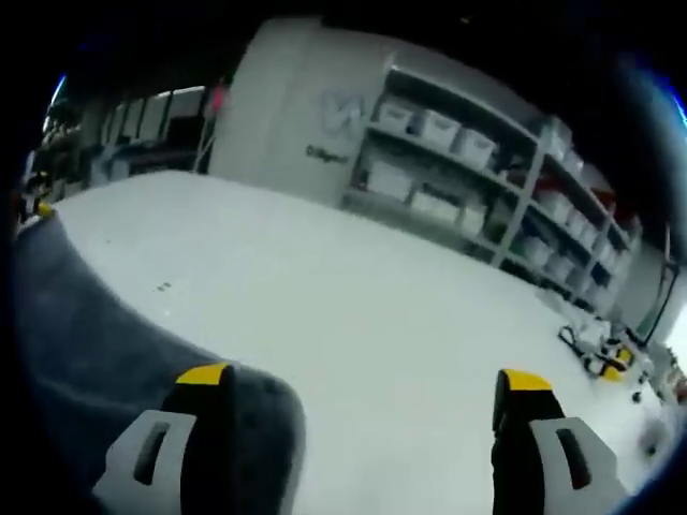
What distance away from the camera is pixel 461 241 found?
2321mm

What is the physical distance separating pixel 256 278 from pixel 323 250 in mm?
156

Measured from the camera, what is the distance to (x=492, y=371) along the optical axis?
0.741 ft

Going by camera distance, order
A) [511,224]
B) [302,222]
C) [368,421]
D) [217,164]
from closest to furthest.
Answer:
[368,421]
[302,222]
[511,224]
[217,164]

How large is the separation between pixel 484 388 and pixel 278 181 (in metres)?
2.509

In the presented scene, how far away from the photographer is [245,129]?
1835 mm

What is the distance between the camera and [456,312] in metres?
0.339

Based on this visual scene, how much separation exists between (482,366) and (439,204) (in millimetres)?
1909

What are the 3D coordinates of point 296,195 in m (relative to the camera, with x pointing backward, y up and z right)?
(-2.299, 0.776, -0.652)

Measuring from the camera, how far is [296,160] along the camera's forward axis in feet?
7.054

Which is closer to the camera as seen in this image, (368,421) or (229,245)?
(368,421)

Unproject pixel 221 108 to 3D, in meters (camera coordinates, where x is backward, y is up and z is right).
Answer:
(-1.705, 1.749, -1.492)

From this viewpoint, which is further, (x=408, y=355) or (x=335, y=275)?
(x=335, y=275)

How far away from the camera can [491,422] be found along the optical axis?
15.5 centimetres

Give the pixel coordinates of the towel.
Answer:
[97, 344]

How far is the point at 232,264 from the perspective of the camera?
0.265m

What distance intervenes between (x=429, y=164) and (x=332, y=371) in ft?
7.720

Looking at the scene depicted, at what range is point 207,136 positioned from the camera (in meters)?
1.751
